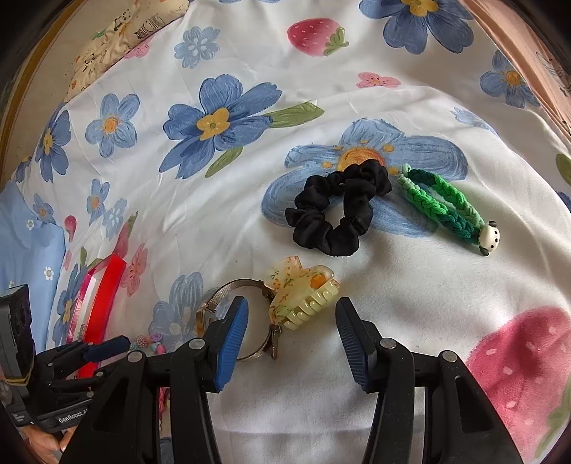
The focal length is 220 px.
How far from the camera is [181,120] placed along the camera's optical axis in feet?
1.244

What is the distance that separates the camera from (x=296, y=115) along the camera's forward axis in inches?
11.00

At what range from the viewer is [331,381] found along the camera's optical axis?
0.327 feet

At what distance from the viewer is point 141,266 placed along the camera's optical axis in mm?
241

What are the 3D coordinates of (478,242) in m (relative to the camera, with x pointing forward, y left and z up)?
(0.098, -0.116, 0.001)

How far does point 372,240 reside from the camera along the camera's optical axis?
0.426 feet

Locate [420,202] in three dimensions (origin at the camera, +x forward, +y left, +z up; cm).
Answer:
(12.5, -8.6, 2.8)

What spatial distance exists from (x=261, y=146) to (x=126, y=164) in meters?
0.405

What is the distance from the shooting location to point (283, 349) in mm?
120

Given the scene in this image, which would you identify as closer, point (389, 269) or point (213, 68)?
point (389, 269)

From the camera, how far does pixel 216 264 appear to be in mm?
178

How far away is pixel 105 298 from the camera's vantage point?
0.221m

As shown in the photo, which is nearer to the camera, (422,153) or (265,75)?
(422,153)

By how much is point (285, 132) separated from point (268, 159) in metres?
0.059

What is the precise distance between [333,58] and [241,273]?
1.407 ft

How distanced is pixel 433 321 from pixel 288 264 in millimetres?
88

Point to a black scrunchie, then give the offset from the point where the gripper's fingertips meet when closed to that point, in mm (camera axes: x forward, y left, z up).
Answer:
(339, 206), offset (17, -33, 62)

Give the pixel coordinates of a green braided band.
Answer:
(441,207)

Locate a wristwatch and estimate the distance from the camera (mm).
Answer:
[227,292], 157 mm

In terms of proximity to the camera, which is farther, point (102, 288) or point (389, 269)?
point (102, 288)
